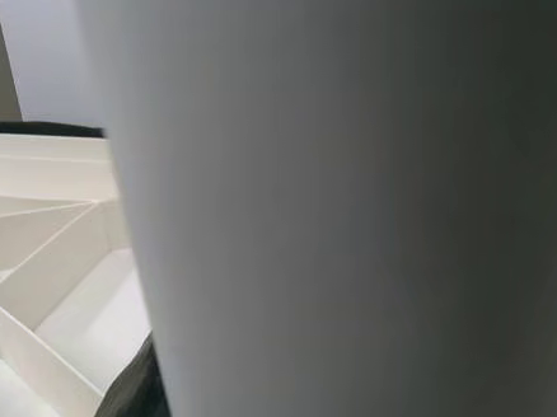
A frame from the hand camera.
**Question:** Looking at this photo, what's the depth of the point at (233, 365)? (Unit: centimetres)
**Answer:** Its depth is about 5 centimetres.

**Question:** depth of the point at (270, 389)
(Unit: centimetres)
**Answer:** Looks like 5 centimetres.

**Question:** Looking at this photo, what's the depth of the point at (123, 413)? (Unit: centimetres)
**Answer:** Around 6 centimetres.

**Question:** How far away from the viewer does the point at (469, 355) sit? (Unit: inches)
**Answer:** Its depth is about 2 inches.

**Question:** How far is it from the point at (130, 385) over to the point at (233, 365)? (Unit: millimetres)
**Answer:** Somewhere around 20 millimetres.

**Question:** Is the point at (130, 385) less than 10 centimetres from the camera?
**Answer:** Yes

